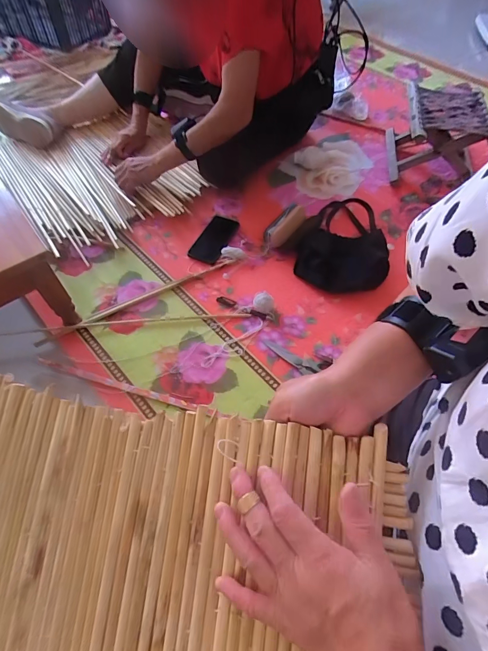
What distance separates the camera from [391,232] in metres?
0.986

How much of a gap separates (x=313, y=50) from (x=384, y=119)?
0.399 m

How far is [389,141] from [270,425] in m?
1.139

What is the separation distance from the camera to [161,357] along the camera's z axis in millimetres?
764

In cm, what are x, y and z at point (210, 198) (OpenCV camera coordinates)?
(-9.4, -35.2, 101.3)

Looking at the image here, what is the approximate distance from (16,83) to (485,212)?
5.393 ft

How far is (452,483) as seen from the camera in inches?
9.86

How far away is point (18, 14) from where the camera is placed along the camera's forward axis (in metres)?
1.426

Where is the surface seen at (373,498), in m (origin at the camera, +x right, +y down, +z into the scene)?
(0.104, 0.139, 0.293)

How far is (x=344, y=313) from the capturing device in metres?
0.845

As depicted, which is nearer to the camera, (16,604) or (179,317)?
(16,604)

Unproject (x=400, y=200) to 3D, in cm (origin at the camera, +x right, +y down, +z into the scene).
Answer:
(45.2, -35.8, 105.0)

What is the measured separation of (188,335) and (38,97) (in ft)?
3.481

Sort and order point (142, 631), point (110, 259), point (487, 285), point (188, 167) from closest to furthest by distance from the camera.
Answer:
point (487, 285) → point (142, 631) → point (110, 259) → point (188, 167)

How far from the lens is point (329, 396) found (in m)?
0.310

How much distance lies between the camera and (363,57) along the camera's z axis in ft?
4.641

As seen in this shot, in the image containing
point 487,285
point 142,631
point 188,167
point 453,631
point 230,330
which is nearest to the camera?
point 487,285

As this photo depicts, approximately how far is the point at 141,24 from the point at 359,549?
1443 mm

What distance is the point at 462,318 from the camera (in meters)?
0.293

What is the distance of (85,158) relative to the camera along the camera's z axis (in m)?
1.083

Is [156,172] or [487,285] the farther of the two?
[156,172]

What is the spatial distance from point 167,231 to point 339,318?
19.45 inches

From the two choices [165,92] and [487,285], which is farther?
[165,92]
